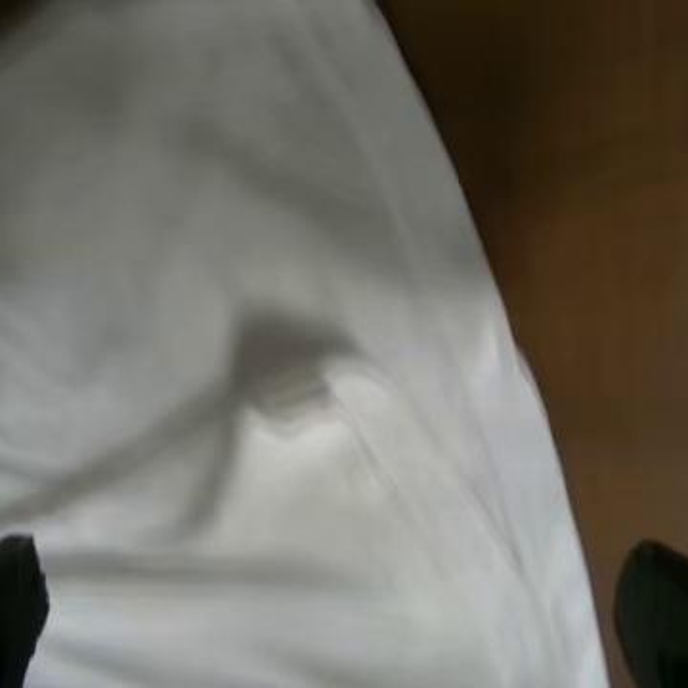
Measured only along the gripper's pointing direction, how far away from the fingertips is the white cloth seen at (x=117, y=323)? 15.0 cm
Is the white cloth seen at (x=117, y=323) on the left or right of the gripper as seen in the photo? left
